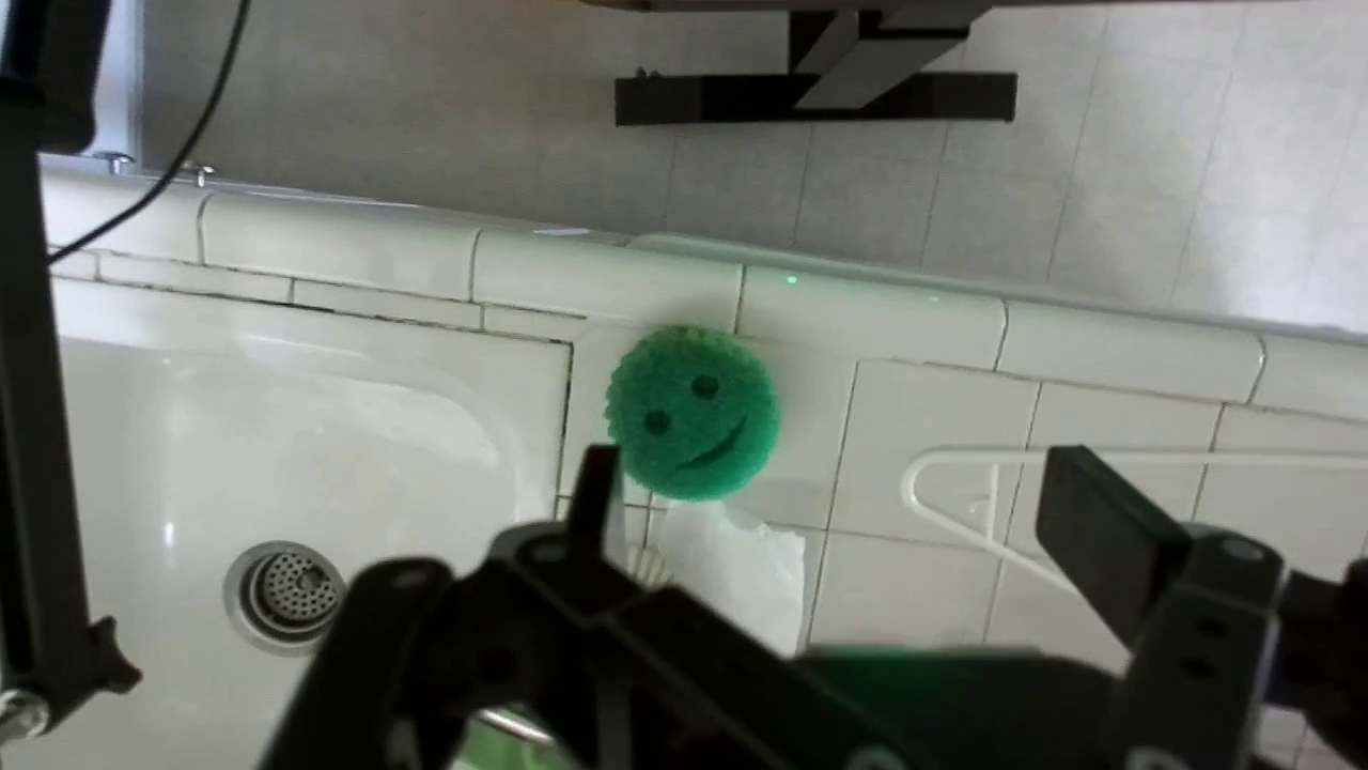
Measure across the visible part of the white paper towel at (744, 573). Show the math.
Real span ≈ 9.7 cm
Opposite edges: (656, 535), (804, 600)
Span in pixels = √((804 − 656)² + (600 − 535)²) = 162 px
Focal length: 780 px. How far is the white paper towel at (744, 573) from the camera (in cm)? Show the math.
Distance = focal length × real span / span in pixels = 780 × 9.7 / 162 = 46.7 cm
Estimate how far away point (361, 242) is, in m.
0.446
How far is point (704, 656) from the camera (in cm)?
8.7
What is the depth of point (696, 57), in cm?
124.1
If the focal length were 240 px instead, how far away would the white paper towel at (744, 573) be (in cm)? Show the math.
Distance = focal length × real span / span in pixels = 240 × 9.7 / 162 = 14.4 cm
